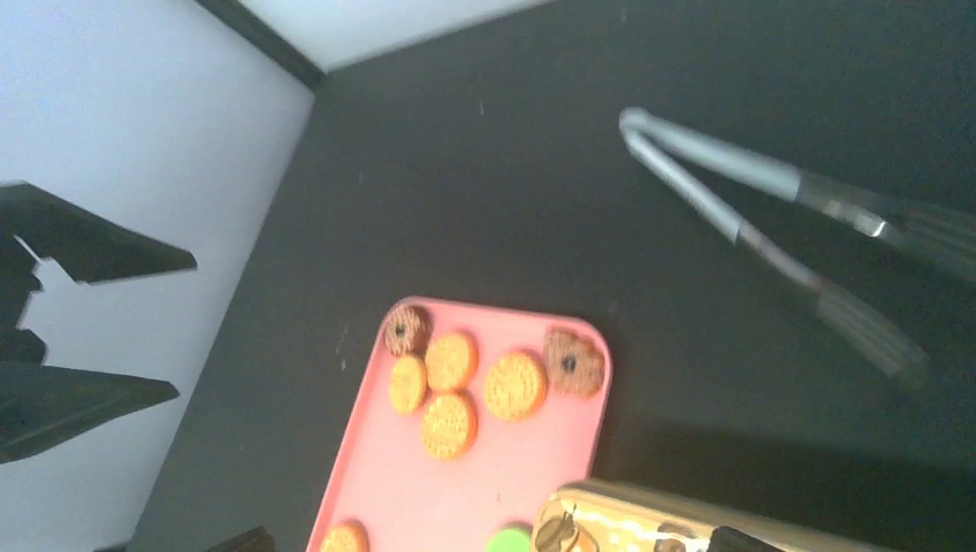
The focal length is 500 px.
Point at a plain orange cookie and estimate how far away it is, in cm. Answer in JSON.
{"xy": [452, 351], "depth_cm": 38.8}
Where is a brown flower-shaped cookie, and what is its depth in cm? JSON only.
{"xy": [574, 359], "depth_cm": 32.6}
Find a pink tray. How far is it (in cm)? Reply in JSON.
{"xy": [432, 505], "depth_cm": 35.9}
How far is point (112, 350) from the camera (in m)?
0.63
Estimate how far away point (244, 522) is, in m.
0.48
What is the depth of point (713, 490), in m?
0.27
